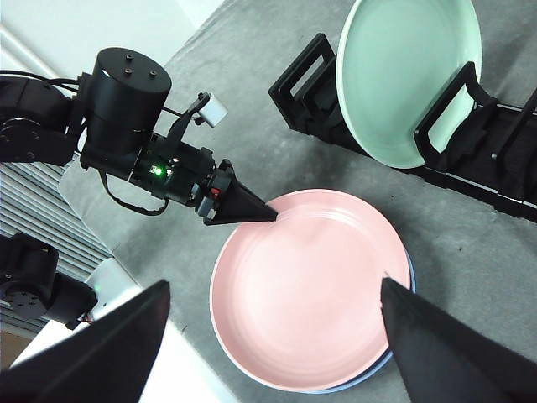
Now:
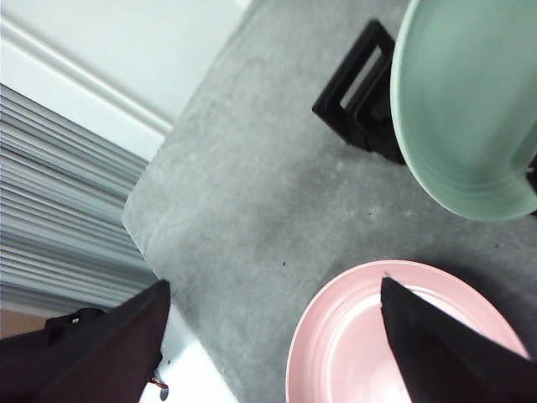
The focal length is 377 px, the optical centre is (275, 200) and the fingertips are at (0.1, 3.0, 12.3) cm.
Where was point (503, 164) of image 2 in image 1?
[402, 135]
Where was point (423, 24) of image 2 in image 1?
[360, 22]
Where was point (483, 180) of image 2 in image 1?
[389, 143]
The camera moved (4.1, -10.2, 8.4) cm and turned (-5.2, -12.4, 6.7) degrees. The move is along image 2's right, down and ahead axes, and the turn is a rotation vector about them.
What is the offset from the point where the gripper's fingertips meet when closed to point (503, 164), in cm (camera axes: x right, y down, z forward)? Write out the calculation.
Match in image 1: (402, 135)
Lens distortion: small
With the camera's turn undone = (402, 135) rotated by (5.2, 12.4, -6.7) degrees = (494, 69)
Parallax in y = 69 − 164 = -95 px
Pixels from centre = 69 − 200 = -131 px
Depth = (focal length × move down − pixels from centre × move ahead) ÷ parallax = (377 × (-10.2) − (-131) × 8.4) ÷ (-95) = (-3845.4 − (-1100.4)) ÷ (-95) = -2745 ÷ (-95) = 28.9 cm
Right of the camera = (x − centre x) × depth ÷ focal length = (503 − 275) × 28.9 ÷ 377 = 17.5 cm
Down from the camera = (y − centre y) × depth ÷ focal length = (164 − 200) × 28.9 ÷ 377 = -2.8 cm
From the fingertips = (right, down, depth) − fingertips = (17.5, -2.8, 28.9) − (0.1, 3.0, 12.3) = (17.4, -5.8, 16.6) cm
Is that point where the fingertips would close? no
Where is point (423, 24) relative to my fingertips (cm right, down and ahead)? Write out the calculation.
Match in image 1: (360, 22)
Lens distortion: small
With the camera's turn undone = (360, 22) rotated by (5.2, 12.4, -6.7) degrees = (432, -52)
Parallax in y = -52 − 24 = -76 px
Pixels from centre = -52 − 200 = -252 px
Depth = (focal length × move down − pixels from centre × move ahead) ÷ parallax = (377 × (-10.2) − (-252) × 8.4) ÷ (-76) = (-3845.4 − (-2116.8)) ÷ (-76) = -1728.6 ÷ (-76) = 22.7 cm
Right of the camera = (x − centre x) × depth ÷ focal length = (423 − 275) × 22.7 ÷ 377 = 8.9 cm
Down from the camera = (y − centre y) × depth ÷ focal length = (24 − 200) × 22.7 ÷ 377 = -10.6 cm
From the fingertips = (right, down, depth) − fingertips = (8.9, -10.6, 22.7) − (0.1, 3.0, 12.3) = (8.8, -13.6, 10.4) cm
Is that point where the fingertips would close? no
